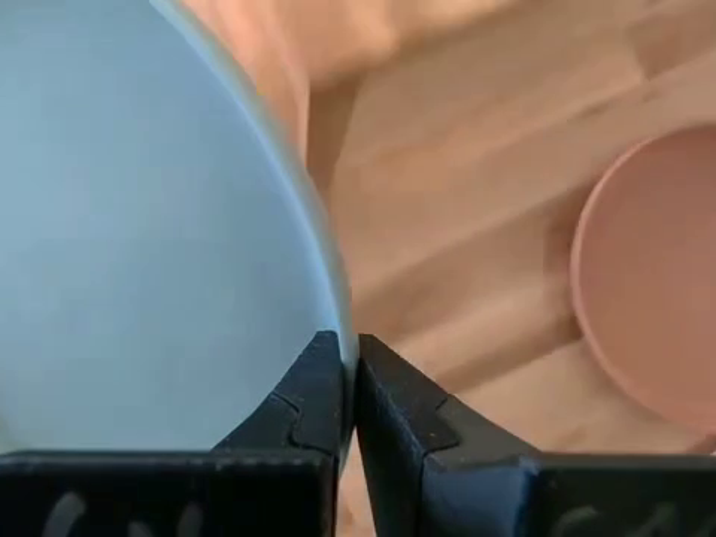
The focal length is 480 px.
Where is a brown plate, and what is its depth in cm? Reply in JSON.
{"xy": [677, 246], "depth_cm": 30.7}
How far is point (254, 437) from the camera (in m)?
0.06
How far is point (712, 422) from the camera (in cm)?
30.2
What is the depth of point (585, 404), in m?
0.30
